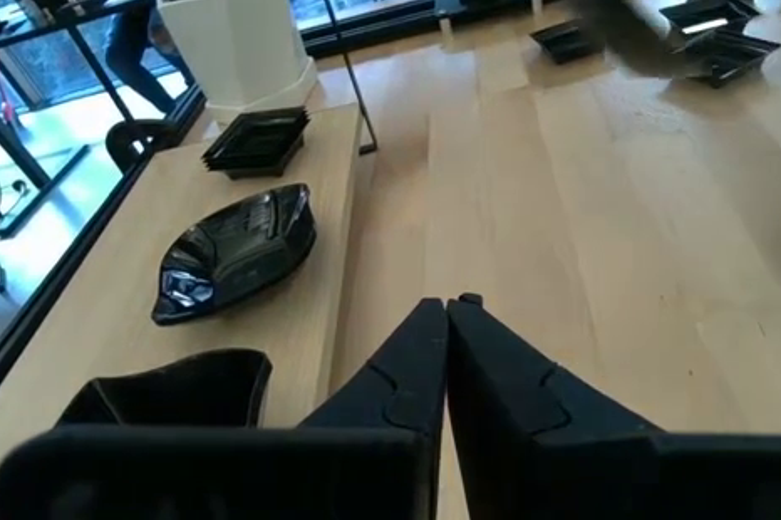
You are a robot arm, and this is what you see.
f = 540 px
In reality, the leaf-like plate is 9.2cm wide.
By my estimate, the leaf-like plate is 29.7cm from the camera.
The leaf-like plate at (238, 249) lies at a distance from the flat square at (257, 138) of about 12.8cm.
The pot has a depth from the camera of 52.7cm.
